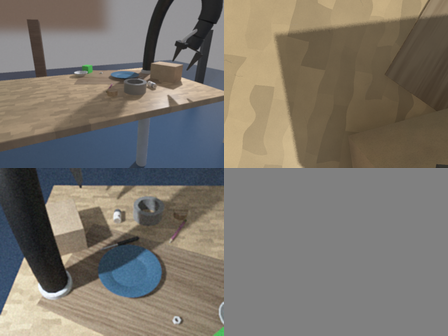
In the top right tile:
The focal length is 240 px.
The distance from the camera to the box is 16.8 cm.
